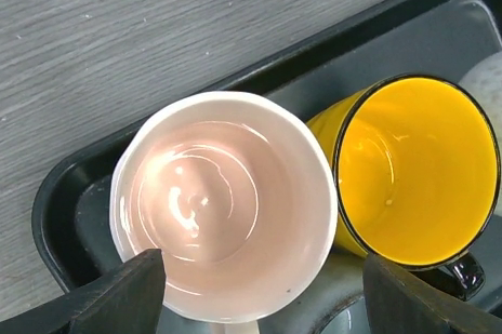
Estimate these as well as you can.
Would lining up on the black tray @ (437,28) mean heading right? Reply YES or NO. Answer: YES.
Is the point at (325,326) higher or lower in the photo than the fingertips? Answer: Lower.
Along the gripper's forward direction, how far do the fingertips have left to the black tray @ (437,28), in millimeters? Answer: 197mm.
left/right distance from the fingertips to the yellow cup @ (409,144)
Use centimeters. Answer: Right: 8.5cm.
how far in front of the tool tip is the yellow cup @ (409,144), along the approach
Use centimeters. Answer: 10.7cm.
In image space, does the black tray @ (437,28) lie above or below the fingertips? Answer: Above.
